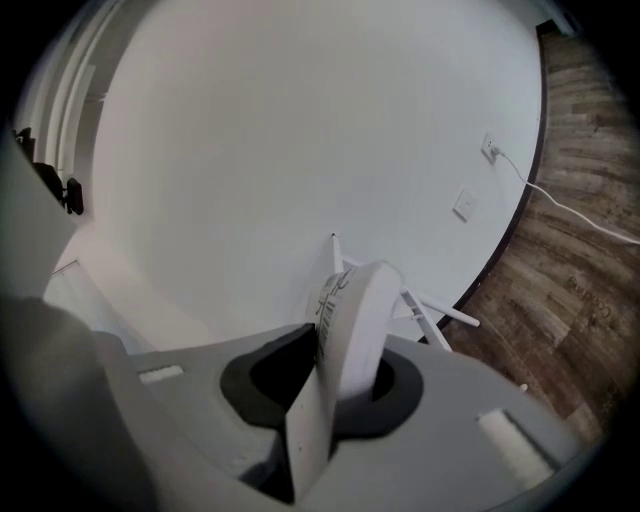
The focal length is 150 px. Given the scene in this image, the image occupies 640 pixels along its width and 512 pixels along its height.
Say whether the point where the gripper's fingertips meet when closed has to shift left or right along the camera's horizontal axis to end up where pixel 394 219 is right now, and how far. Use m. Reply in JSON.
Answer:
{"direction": "right", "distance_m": 0.204}

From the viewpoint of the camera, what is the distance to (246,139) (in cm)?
31.2

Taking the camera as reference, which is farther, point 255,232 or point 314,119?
point 255,232

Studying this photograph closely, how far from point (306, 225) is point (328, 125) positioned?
0.262 metres

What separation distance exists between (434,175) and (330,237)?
339mm

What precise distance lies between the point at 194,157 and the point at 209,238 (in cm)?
25.9

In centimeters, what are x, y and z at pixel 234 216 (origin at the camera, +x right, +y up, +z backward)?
(-25.6, 10.6, -40.2)

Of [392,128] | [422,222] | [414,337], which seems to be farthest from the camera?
[414,337]

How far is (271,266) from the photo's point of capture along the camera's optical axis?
47.3 cm

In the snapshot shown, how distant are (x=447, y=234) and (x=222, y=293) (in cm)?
83.8

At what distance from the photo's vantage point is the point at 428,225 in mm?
380

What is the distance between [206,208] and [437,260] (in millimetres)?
746

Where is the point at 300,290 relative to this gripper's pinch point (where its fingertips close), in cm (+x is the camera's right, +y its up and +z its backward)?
(-6.6, -7.8, -40.2)

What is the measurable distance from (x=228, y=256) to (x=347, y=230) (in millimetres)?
395

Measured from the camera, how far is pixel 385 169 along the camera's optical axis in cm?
33.6

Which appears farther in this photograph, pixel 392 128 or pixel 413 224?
pixel 413 224

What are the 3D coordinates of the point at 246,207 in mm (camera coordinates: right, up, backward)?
(-212, 127, -391)

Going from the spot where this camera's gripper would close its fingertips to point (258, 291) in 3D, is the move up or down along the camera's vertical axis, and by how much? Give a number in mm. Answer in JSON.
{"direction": "down", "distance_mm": 91}

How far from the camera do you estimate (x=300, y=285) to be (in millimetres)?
499

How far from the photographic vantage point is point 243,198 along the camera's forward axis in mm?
379

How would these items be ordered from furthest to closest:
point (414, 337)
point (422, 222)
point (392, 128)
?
point (414, 337)
point (422, 222)
point (392, 128)

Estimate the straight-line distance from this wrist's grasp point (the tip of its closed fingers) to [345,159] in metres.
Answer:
0.366

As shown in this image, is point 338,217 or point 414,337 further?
point 414,337

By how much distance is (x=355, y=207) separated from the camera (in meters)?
0.380

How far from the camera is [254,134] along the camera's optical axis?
308 mm

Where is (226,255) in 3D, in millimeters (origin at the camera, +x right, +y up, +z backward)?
(-321, -10, -461)

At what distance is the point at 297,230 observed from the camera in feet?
1.366
